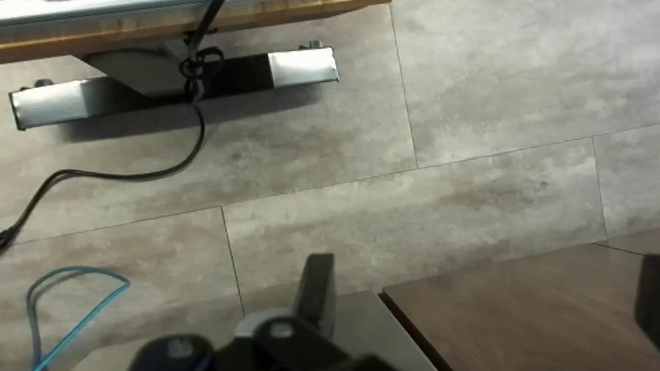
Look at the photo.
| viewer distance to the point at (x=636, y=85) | 1.4m. |
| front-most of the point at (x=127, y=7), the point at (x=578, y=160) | The point at (x=127, y=7). |
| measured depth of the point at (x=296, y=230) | 1.3m. |
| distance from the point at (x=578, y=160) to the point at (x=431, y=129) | 0.4m. |
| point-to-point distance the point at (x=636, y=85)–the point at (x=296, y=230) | 0.9m. |
